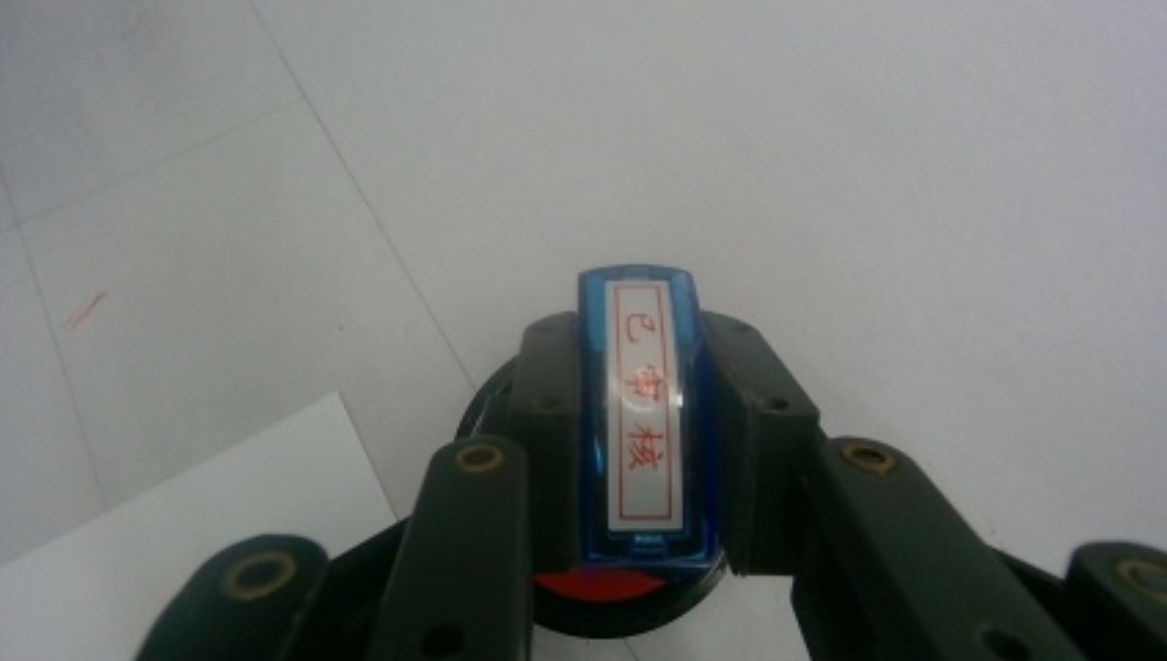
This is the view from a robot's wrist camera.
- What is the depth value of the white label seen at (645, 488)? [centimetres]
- 9 cm
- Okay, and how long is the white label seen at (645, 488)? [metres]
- 0.04 m
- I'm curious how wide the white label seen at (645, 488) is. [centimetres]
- 1 cm
